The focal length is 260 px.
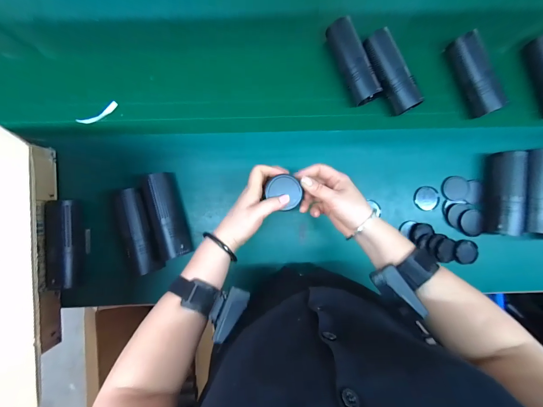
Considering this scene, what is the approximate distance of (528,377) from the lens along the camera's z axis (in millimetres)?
257

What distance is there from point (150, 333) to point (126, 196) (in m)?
0.289

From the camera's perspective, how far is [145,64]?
2.293ft

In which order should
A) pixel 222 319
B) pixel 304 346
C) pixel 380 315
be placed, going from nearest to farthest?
pixel 304 346, pixel 380 315, pixel 222 319

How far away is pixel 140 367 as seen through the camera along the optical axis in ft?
0.887

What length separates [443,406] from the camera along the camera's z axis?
0.152 meters

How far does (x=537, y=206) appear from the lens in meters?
0.493

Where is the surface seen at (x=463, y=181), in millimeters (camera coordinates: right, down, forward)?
(398, -46, 534)

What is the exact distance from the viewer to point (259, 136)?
54.8 centimetres

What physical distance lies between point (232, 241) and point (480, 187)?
52.9 centimetres

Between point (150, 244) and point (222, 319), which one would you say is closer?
point (222, 319)

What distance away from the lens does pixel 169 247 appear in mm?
481

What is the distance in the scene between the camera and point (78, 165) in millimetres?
560

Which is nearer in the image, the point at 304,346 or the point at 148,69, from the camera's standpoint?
the point at 304,346

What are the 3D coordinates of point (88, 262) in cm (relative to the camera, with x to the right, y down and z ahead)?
(-37.6, 12.2, 53.1)

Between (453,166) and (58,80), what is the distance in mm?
1359

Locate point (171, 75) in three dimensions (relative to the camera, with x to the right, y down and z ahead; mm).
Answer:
(-268, -342, 691)

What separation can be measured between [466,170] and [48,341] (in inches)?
35.21

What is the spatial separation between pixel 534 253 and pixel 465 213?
0.178 m

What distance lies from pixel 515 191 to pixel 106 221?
802mm

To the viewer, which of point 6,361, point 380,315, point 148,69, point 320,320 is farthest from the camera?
point 148,69

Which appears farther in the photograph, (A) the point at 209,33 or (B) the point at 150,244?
(A) the point at 209,33

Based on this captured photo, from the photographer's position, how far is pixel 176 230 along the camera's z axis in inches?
19.64
